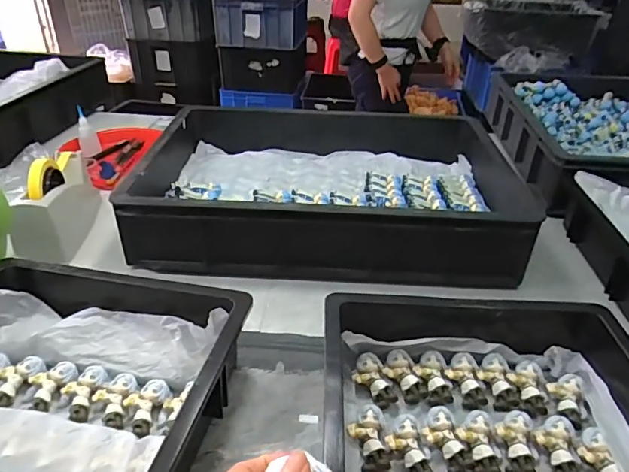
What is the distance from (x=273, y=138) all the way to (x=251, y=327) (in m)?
0.46

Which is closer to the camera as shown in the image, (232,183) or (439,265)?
(439,265)

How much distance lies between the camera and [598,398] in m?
0.48

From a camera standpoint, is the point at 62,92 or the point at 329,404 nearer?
the point at 329,404

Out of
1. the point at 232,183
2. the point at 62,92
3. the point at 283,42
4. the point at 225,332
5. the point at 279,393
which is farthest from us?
the point at 283,42

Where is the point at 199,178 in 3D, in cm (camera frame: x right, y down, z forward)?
(-21.0, -10.6, 87.4)

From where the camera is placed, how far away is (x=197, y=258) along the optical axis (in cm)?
67.6

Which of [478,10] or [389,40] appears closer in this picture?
[389,40]

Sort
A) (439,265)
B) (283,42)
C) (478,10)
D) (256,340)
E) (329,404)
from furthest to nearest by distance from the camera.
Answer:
1. (283,42)
2. (478,10)
3. (439,265)
4. (256,340)
5. (329,404)

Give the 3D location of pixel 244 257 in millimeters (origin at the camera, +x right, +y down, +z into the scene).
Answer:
(-100, 31, 683)

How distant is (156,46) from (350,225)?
6.481ft

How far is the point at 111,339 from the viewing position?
523mm

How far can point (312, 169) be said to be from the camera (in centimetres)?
89.5

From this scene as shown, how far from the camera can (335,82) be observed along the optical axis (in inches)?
96.12

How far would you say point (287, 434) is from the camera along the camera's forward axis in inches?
18.73

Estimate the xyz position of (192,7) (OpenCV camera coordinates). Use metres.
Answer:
(-0.547, -1.021, 2.133)

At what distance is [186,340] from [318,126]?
1.812 ft

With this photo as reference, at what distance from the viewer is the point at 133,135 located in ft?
3.44

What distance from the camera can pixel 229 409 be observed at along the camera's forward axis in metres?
0.49

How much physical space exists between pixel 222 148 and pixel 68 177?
296mm

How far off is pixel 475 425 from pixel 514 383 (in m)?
0.08

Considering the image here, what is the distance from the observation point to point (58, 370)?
494 mm

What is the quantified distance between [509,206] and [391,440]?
0.40 meters
